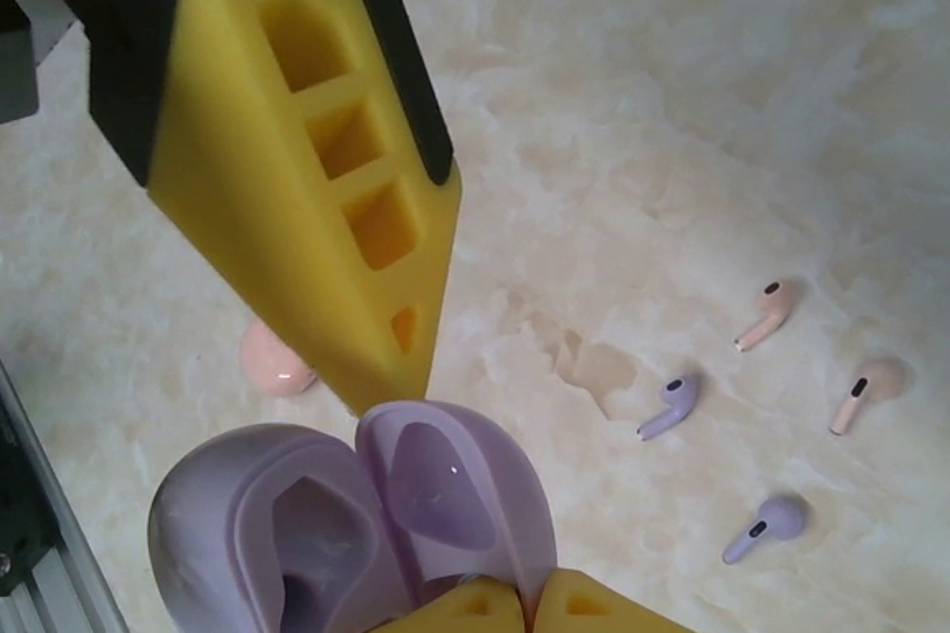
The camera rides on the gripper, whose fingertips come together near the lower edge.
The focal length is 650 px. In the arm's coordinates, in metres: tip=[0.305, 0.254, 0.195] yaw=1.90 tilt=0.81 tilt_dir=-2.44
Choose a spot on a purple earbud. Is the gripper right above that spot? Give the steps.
Purple earbud: pixel (680, 391)
Where the gripper would land: (692, 575)
Offset right in the picture ~ 0.002 m
Offset up in the picture ~ 0.071 m
Picture right, in the arm's axes = (cos(yaw), sin(yaw)) = (cos(1.90), sin(1.90)) = (-0.323, 0.946)
Picture up, in the arm's axes = (-sin(yaw), cos(yaw)) = (-0.946, -0.323)
Move = offset right * picture right + offset up * picture up = 0.002 * (-0.323, 0.946) + 0.071 * (-0.946, -0.323) = (-0.068, -0.021) m
New position = tip + move = (0.305, 0.254) + (-0.068, -0.021) = (0.237, 0.233) m
Length of the move = sqrt((-0.068)**2 + (-0.021)**2) = 0.071 m
Lined up (within 0.02 m)? 0.071 >= 0.02, so no
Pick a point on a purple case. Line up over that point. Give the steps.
Purple case: pixel (294, 539)
Where the gripper would land: (692, 575)
Offset right in the picture ~ -0.020 m
Offset up in the picture ~ 0.009 m
Picture right, in the arm's axes = (cos(yaw), sin(yaw)) = (cos(1.90), sin(1.90)) = (-0.323, 0.946)
Picture up, in the arm's axes = (-sin(yaw), cos(yaw)) = (-0.946, -0.323)
Move = offset right * picture right + offset up * picture up = -0.020 * (-0.323, 0.946) + 0.009 * (-0.946, -0.323) = (-0.002, -0.022) m
New position = tip + move = (0.305, 0.254) + (-0.002, -0.022) = (0.303, 0.232) m
Length of the move = sqrt((-0.002)**2 + (-0.022)**2) = 0.022 m
Lined up before moving (within 0.02 m)? 0.022 >= 0.02, so no
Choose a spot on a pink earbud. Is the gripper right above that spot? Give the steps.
Pink earbud: pixel (779, 295)
Where the gripper would land: (692, 575)
Offset right in the picture ~ 0.044 m
Offset up in the picture ~ 0.107 m
Picture right, in the arm's axes = (cos(yaw), sin(yaw)) = (cos(1.90), sin(1.90)) = (-0.323, 0.946)
Picture up, in the arm's axes = (-sin(yaw), cos(yaw)) = (-0.946, -0.323)
Move = offset right * picture right + offset up * picture up = 0.044 * (-0.323, 0.946) + 0.107 * (-0.946, -0.323) = (-0.115, 0.007) m
New position = tip + move = (0.305, 0.254) + (-0.115, 0.007) = (0.190, 0.261) m
Length of the move = sqrt((-0.115)**2 + 0.007**2) = 0.115 m
Lined up (within 0.02 m)? 0.115 >= 0.02, so no
